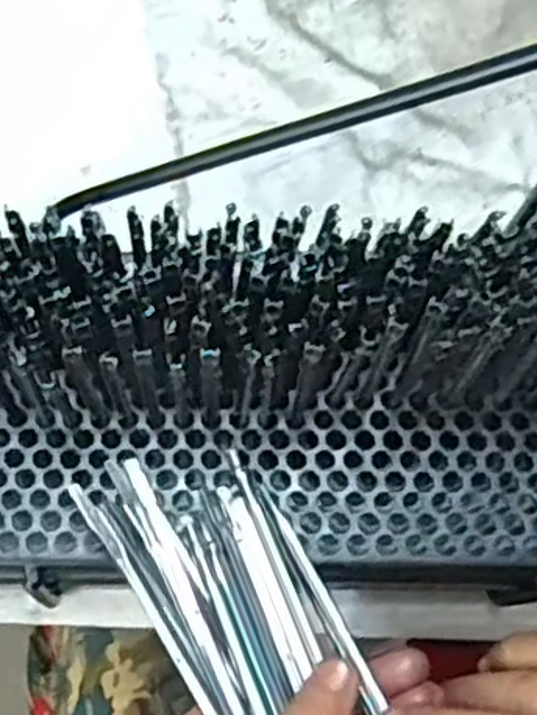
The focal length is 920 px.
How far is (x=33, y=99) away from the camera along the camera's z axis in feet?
1.743

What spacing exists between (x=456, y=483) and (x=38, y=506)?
17.1cm

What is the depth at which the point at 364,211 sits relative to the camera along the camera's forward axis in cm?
51.7

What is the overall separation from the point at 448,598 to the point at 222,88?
0.998ft

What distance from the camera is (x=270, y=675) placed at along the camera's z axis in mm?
335

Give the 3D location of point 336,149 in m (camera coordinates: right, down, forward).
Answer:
(0.037, -0.114, 0.514)

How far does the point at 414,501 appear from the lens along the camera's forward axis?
14.74 inches

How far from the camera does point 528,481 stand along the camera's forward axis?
382mm

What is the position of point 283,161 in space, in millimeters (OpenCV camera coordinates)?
(7, -108, 512)

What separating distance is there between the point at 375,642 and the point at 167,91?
1.052 feet

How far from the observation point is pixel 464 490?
37.9cm

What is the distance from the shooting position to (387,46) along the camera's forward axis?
1.738 ft

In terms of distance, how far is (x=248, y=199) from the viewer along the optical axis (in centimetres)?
51.2

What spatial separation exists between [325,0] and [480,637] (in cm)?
36.5

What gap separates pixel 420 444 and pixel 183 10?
1.037 ft

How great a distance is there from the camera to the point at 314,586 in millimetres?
348

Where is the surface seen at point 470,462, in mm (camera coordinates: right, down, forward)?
(83, 44, 383)

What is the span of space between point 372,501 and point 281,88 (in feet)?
0.860
